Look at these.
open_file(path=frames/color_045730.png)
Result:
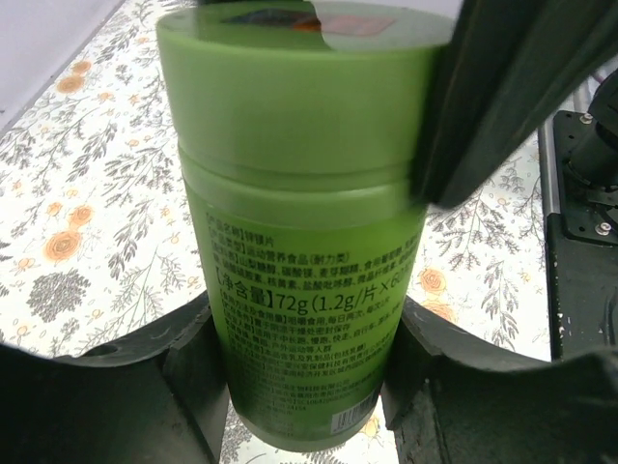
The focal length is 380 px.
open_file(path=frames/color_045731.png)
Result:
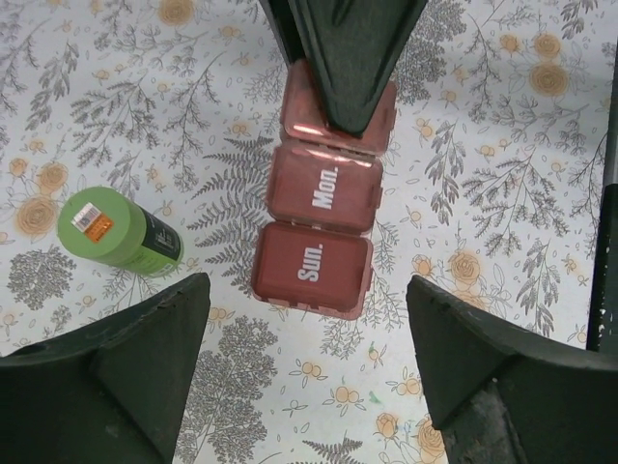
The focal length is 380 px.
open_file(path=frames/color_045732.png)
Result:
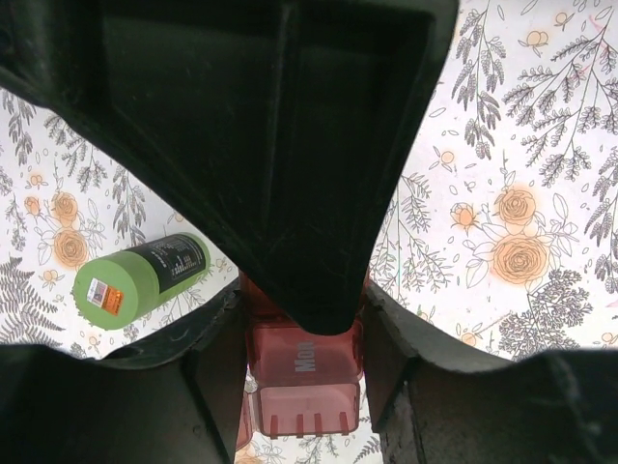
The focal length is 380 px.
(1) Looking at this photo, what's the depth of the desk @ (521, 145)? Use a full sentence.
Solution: The desk @ (521, 145) sits 0.280m from the camera.
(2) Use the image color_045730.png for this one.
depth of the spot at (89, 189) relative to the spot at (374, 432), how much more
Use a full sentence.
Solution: The depth gap between the spot at (374, 432) and the farther spot at (89, 189) is 0.142m.
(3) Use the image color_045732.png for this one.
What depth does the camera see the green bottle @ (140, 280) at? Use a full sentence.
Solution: The z-distance from the camera to the green bottle @ (140, 280) is 0.249m.
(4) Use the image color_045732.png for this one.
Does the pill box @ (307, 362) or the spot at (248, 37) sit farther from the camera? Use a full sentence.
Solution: Comparing the pill box @ (307, 362) with the spot at (248, 37), the object at greater depth is the pill box @ (307, 362).
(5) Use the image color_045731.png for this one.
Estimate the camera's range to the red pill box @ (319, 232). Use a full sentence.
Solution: The range from the camera to the red pill box @ (319, 232) is 0.128m.
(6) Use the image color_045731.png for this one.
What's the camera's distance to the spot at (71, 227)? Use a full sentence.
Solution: Seen from the camera, the spot at (71, 227) lies at a depth of 0.247m.
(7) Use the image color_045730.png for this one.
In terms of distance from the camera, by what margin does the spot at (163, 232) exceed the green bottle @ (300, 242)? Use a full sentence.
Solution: Relative to the camera, the spot at (163, 232) is deeper than the green bottle @ (300, 242) by 0.366m.
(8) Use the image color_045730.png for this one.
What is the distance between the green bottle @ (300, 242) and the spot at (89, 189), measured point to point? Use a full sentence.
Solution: The distance from the green bottle @ (300, 242) to the spot at (89, 189) is 0.488m.
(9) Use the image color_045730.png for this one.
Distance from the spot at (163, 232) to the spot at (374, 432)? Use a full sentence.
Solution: The actual distance between the spot at (374, 432) and the spot at (163, 232) is close to 0.301m.
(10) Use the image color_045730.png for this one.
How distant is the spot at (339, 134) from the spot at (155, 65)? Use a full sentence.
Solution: The actual distance between the spot at (155, 65) and the spot at (339, 134) is close to 0.639m.
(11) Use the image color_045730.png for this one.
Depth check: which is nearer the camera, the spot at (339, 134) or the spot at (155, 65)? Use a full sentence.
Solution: Of the spot at (339, 134) and the spot at (155, 65), the one in front from the camera's view is the spot at (339, 134).
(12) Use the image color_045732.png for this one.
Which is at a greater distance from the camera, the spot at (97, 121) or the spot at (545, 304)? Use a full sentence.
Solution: When the spot at (97, 121) and the spot at (545, 304) are compared by camera distance, the farther is the spot at (545, 304).
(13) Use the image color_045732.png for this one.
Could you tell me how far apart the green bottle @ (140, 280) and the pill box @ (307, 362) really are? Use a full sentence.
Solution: The segment joining the green bottle @ (140, 280) and the pill box @ (307, 362) has a length of 0.164m.
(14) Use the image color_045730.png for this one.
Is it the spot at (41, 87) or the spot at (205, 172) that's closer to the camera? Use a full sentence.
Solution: Looking at the spot at (41, 87) and the spot at (205, 172), the camera sits closer to the spot at (205, 172).
